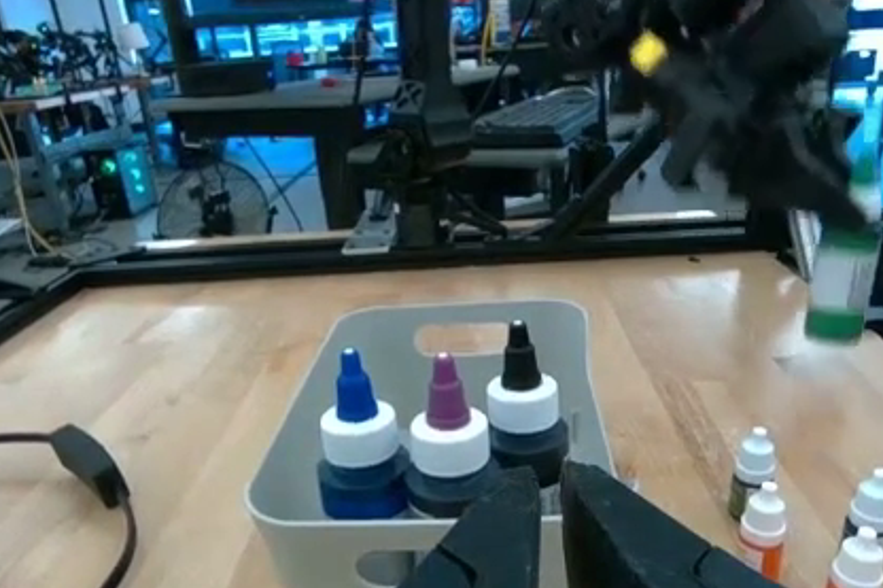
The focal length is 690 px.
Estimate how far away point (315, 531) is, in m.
0.23
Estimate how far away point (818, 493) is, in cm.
35.7
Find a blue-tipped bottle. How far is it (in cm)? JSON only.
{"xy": [361, 468], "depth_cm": 24.9}
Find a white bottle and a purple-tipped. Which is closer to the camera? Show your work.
White bottle: pixel (763, 527), depth ≈ 29.1 cm
Purple-tipped: pixel (446, 406), depth ≈ 24.0 cm
Depths: 24.0 < 29.1
Closer to the camera: purple-tipped
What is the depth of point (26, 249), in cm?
361.9
